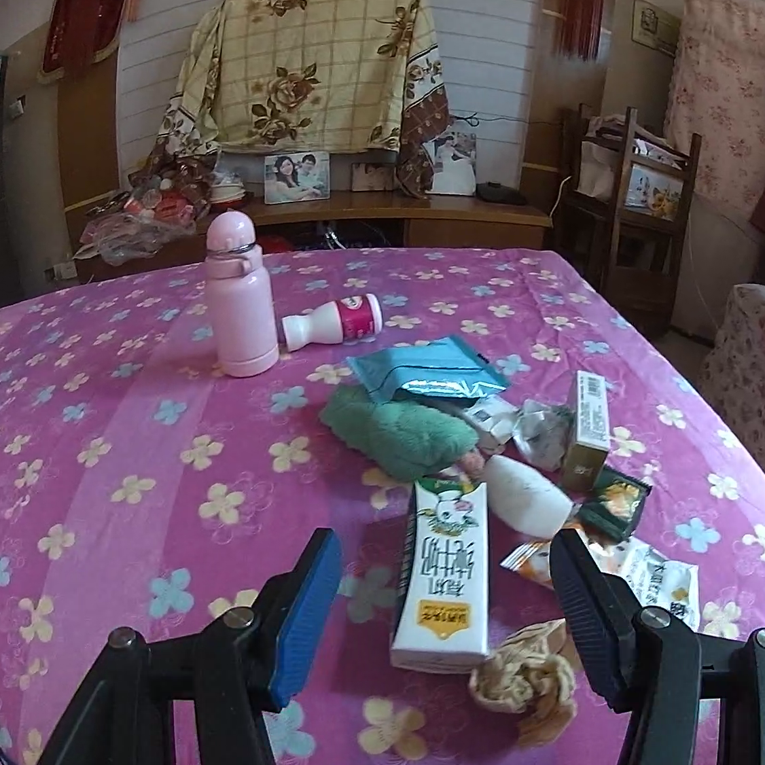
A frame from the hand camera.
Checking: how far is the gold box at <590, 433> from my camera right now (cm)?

29.8 centimeters

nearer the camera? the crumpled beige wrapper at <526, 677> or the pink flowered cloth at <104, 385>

The crumpled beige wrapper

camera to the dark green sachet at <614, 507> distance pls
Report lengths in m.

0.265 meters

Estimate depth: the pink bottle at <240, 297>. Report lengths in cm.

34.6 centimeters

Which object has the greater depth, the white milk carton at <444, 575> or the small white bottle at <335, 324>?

The small white bottle

